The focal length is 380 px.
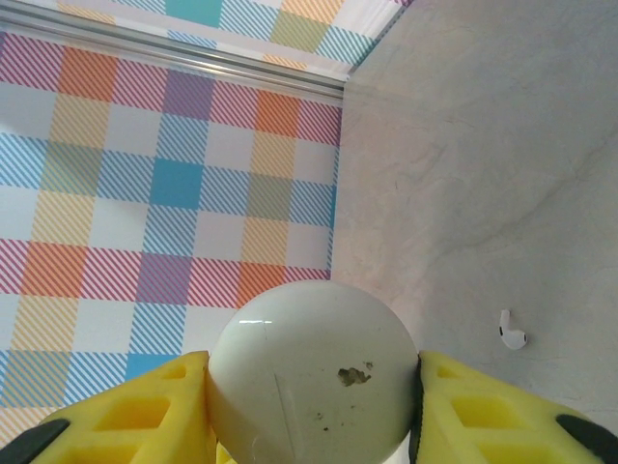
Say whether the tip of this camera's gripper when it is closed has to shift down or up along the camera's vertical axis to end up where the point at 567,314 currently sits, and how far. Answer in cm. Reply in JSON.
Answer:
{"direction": "down", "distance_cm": 2.1}

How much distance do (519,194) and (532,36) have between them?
0.445 ft

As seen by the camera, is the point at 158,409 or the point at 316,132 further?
the point at 316,132

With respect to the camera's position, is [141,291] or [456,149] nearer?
[456,149]

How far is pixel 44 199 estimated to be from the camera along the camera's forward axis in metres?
0.635

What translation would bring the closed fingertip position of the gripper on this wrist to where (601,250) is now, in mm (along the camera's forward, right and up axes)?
(152, 192, 24)

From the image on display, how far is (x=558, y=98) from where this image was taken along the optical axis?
0.942ft

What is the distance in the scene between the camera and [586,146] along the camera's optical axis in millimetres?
262

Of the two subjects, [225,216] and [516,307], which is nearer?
[516,307]

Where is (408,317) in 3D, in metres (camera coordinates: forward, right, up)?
(0.446, 0.123, -0.099)

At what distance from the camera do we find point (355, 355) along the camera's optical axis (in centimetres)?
8.0

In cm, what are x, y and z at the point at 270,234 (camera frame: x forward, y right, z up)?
(74.2, -6.5, -0.2)

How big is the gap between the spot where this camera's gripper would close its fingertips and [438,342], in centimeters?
33.5

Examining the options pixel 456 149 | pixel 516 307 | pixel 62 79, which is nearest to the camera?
pixel 516 307

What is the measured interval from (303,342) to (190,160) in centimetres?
68.7

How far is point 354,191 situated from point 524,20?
1.157ft

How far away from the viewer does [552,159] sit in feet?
0.940

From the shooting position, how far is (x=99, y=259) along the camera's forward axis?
2.130 feet

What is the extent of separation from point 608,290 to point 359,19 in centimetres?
53.5

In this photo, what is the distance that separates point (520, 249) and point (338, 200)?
0.425 meters

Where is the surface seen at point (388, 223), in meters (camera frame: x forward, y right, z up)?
(0.519, 0.115, 0.013)

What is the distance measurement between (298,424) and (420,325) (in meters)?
0.374

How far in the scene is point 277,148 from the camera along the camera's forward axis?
0.766m

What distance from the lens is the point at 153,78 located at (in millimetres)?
708

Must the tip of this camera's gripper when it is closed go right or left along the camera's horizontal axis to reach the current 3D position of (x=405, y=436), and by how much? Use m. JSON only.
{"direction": "right", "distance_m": 0.019}

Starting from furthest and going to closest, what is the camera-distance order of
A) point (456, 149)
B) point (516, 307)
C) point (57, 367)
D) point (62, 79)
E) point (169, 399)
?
point (62, 79) → point (57, 367) → point (456, 149) → point (516, 307) → point (169, 399)

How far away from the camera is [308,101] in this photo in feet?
2.614
